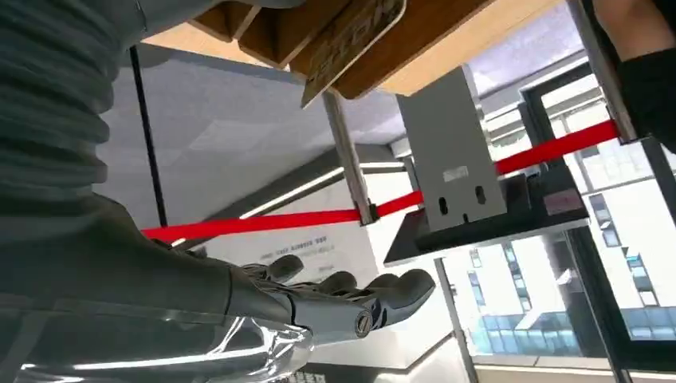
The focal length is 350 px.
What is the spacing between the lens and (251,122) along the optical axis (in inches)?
93.31

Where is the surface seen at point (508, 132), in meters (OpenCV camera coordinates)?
(1.719, -0.633, 3.483)

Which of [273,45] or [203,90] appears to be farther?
[203,90]

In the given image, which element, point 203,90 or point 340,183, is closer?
point 203,90

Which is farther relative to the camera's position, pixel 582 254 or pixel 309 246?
pixel 309 246

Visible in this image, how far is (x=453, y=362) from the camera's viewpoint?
348.0cm

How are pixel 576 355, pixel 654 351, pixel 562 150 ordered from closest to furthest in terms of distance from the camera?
pixel 562 150 < pixel 654 351 < pixel 576 355

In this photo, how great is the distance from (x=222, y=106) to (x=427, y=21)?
211.4 centimetres

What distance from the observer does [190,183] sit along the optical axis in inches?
130.82

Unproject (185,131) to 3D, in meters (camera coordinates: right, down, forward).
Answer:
(-1.005, -0.414, 2.252)

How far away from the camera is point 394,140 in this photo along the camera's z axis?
3.733m

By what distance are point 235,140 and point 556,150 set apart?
2192 mm

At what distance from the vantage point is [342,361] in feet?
11.385

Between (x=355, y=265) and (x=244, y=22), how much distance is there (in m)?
3.258

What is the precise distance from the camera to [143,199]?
3336 millimetres

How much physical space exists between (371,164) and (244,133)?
1457 millimetres

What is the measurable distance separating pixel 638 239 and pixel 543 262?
79.6 centimetres

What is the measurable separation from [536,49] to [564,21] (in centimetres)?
29.7

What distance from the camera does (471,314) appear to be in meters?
3.918

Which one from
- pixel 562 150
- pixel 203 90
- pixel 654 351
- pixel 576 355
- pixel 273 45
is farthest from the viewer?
pixel 576 355

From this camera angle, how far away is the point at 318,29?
0.143 m

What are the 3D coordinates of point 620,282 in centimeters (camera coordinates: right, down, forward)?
(239.6, 75.1, 290.1)

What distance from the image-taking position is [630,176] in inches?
123.08
